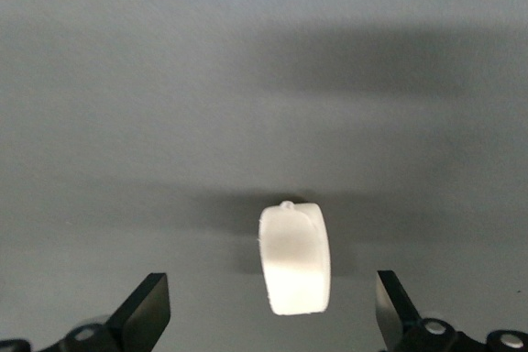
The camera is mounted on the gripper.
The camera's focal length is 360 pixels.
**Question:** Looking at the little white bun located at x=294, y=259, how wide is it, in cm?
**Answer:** It measures about 4 centimetres.

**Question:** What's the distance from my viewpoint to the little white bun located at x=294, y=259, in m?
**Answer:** Maybe 0.20 metres.

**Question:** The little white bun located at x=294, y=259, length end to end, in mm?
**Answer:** around 66 millimetres

